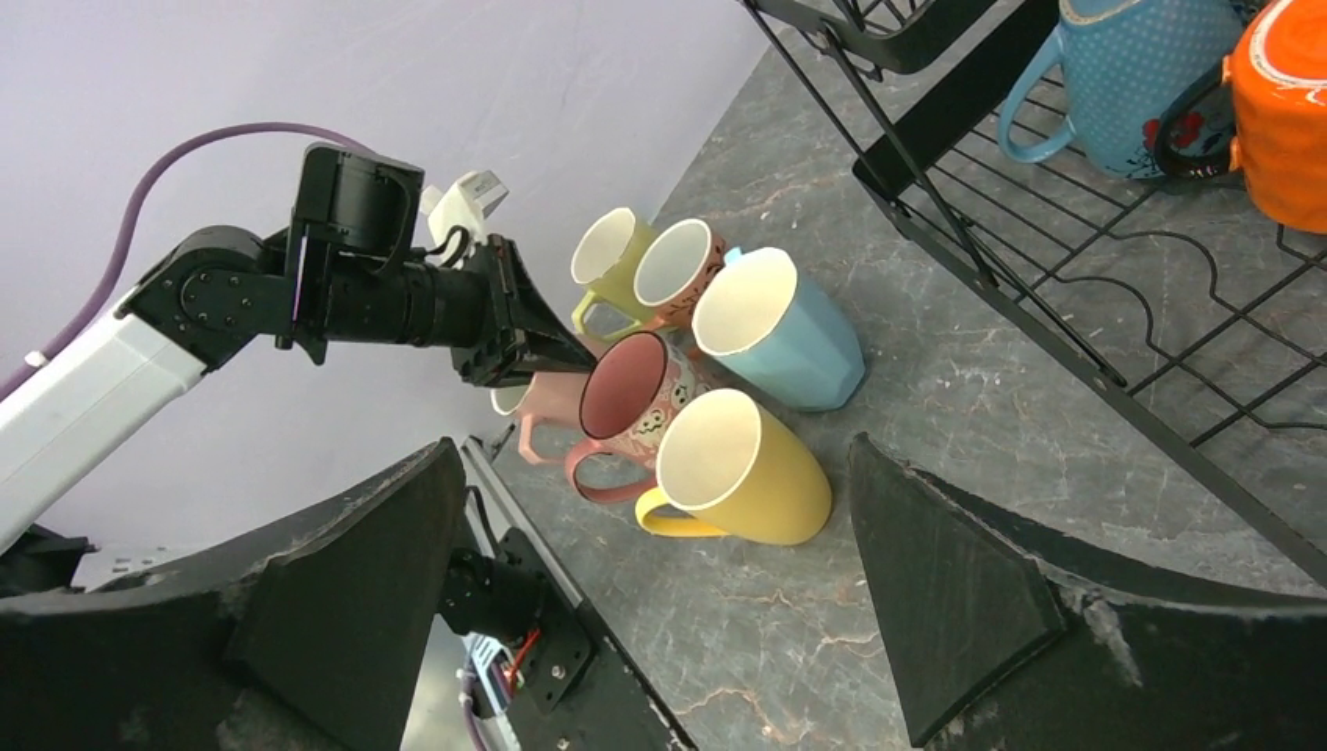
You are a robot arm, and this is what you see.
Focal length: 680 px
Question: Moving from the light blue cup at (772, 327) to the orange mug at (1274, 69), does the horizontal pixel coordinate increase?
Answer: yes

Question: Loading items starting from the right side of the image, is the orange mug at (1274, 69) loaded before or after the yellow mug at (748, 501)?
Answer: before

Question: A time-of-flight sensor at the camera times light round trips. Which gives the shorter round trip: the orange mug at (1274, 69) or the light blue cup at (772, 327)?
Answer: the orange mug

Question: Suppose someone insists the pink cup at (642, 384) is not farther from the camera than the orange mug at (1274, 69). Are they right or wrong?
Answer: wrong

